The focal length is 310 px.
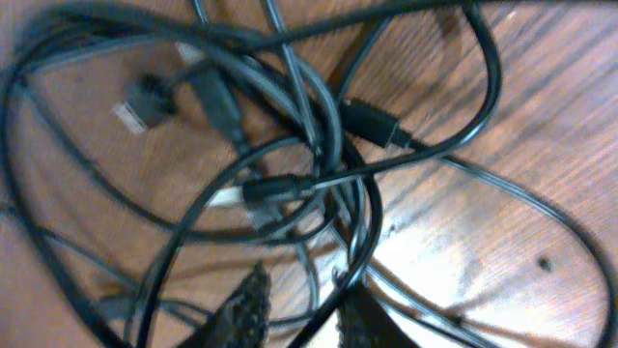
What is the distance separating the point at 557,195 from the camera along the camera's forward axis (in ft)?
0.329

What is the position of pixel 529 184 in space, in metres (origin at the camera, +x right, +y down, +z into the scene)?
(0.071, 0.003, 0.100)

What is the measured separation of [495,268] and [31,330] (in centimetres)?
32.0

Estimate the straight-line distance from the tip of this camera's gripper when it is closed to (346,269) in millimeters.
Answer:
44

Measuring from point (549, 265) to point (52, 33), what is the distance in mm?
198

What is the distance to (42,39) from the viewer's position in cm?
11.4

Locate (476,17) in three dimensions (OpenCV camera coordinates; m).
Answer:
(0.043, -0.041, 0.081)

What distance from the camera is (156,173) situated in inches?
5.27

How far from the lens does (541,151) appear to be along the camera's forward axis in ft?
0.311

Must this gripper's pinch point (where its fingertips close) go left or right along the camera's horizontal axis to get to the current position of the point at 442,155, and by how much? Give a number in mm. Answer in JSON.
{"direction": "right", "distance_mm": 41}

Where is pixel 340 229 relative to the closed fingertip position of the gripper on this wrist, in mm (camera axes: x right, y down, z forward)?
(13, -12, 28)

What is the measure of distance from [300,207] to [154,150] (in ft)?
0.216

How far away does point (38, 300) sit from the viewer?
0.213 metres

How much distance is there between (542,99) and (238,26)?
0.091m

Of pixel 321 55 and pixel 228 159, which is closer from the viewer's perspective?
pixel 321 55

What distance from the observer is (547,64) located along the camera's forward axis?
0.084m

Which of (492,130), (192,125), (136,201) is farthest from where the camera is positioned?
(136,201)

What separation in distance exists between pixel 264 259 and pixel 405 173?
0.248 feet

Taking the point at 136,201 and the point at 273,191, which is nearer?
the point at 273,191

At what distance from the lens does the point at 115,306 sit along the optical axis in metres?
0.183

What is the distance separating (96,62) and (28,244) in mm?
136

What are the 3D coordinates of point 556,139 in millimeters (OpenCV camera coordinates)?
(73, -10, 92)

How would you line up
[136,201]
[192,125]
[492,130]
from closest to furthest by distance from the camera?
[492,130] < [192,125] < [136,201]

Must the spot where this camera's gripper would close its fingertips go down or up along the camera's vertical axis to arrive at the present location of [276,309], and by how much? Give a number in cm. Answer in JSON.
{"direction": "down", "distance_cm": 3.5}

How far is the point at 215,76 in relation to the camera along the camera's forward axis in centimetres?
10.4

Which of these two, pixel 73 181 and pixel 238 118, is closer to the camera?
pixel 238 118

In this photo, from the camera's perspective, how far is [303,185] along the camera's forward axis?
9.7cm
